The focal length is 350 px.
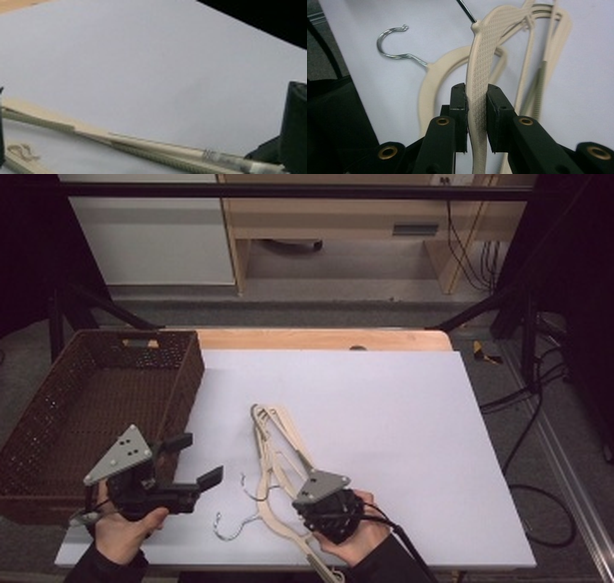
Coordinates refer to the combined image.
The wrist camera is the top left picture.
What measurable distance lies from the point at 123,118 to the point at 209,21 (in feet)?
1.002

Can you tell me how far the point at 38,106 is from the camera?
0.362 meters

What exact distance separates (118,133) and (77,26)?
223 millimetres

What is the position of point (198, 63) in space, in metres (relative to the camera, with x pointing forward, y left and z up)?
(0.500, -0.060, 0.034)

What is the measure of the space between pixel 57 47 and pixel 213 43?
9.46 inches

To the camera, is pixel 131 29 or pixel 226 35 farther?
pixel 226 35

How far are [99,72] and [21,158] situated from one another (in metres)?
0.163

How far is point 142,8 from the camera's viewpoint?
0.602 meters

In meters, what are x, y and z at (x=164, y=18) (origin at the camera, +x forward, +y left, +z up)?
(0.588, -0.017, 0.116)

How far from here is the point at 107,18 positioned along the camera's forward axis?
0.550 meters

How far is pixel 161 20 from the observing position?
1.912ft

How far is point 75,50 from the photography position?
461 millimetres

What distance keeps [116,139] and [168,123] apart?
69mm

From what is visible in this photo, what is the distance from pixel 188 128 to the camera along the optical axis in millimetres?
388

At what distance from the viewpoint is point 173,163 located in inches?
13.35

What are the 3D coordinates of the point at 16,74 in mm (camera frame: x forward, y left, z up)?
(396, 164, 15)

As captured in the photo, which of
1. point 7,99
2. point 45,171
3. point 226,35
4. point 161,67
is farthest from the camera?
point 226,35

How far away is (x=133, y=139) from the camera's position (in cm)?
34.0

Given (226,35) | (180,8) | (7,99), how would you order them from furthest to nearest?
(180,8), (226,35), (7,99)

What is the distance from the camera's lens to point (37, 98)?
0.373 meters

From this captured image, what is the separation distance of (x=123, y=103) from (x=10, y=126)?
0.129m

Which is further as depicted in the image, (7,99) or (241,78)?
(241,78)

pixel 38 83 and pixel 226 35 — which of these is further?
pixel 226 35
